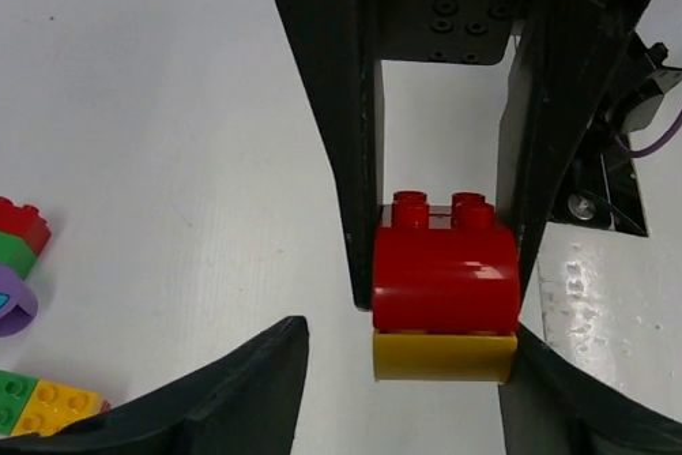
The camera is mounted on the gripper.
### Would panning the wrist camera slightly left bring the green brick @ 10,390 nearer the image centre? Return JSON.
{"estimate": "yes"}

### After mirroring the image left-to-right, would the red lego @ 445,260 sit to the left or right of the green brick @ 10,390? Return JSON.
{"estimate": "left"}

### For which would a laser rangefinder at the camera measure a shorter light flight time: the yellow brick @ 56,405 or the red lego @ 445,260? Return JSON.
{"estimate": "the red lego"}

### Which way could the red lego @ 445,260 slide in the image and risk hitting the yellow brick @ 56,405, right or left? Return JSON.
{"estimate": "left"}

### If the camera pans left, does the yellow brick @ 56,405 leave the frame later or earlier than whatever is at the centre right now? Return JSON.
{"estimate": "later"}

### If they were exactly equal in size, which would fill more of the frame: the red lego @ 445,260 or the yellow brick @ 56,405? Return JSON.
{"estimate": "the red lego"}

